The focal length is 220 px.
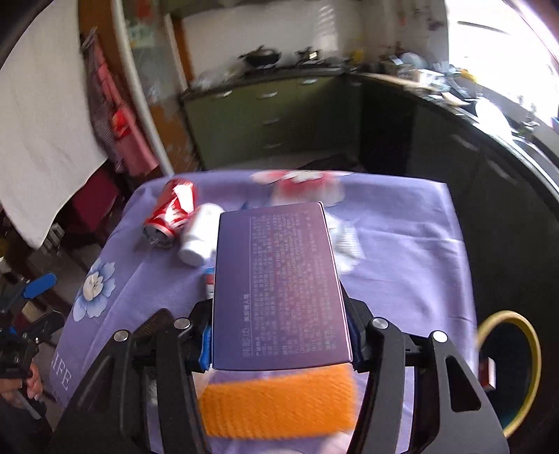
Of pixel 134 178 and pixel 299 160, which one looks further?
pixel 299 160

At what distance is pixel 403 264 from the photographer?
0.235 m

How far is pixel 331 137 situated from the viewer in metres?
1.650

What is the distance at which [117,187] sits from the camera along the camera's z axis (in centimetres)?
113.8

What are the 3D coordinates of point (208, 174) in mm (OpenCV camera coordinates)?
(-140, -116, 417)

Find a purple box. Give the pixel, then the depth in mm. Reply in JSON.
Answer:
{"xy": [277, 286], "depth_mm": 78}

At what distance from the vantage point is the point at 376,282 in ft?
0.751

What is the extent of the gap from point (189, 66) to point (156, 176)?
1243 millimetres

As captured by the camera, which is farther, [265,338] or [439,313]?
[439,313]

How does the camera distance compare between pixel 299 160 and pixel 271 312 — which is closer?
pixel 271 312

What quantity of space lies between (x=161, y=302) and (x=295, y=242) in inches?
9.66

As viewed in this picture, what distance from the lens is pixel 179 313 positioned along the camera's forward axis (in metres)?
0.234

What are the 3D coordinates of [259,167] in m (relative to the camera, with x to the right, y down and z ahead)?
(-0.150, -0.535, 1.775)

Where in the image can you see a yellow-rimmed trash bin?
[509, 366]

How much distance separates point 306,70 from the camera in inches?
50.63

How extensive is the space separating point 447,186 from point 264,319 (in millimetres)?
909

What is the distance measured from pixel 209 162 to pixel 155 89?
85.5 centimetres

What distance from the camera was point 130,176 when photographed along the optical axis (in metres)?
1.136

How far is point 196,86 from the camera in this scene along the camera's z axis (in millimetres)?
1402
